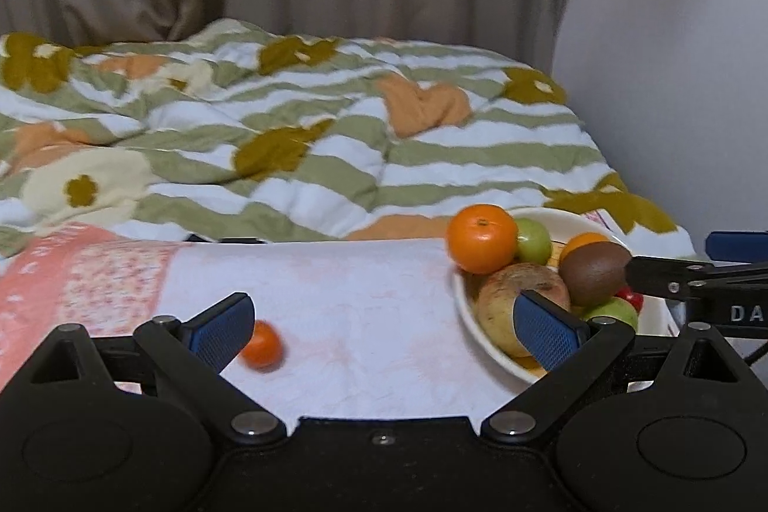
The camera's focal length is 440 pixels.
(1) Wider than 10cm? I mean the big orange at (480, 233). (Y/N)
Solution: N
